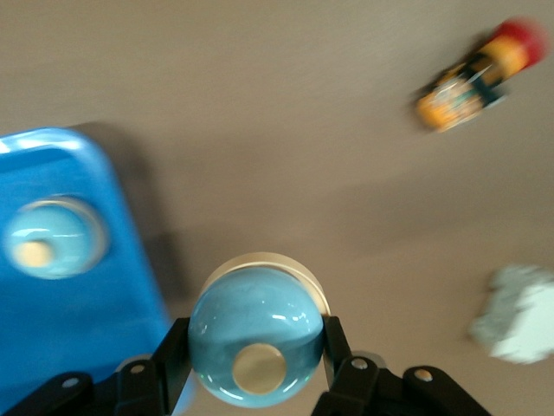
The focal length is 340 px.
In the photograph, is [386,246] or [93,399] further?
[386,246]

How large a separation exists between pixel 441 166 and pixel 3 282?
0.382m

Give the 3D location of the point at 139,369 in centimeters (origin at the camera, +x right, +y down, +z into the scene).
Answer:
(-4.6, 5.3, 11.1)

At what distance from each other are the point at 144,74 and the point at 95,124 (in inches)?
2.12

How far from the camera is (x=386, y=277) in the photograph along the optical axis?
0.305m

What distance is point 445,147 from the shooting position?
0.893 feet

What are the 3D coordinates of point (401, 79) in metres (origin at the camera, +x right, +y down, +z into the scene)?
(0.093, -0.099, 0.255)

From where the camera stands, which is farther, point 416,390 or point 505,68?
point 505,68

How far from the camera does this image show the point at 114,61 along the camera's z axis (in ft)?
0.789

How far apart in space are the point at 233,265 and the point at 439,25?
0.232 metres

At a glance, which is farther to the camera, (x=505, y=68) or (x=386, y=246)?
(x=386, y=246)

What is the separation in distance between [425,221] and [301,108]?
0.474ft

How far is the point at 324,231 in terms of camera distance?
0.288m

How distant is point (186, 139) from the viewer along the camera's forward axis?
259 millimetres

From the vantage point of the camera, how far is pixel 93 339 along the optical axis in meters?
0.305

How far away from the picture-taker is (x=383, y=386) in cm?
10.7

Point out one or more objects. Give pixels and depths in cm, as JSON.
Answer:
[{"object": "bell", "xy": [50, 244], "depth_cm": 23.7}]

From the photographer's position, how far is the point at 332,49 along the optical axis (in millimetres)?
246
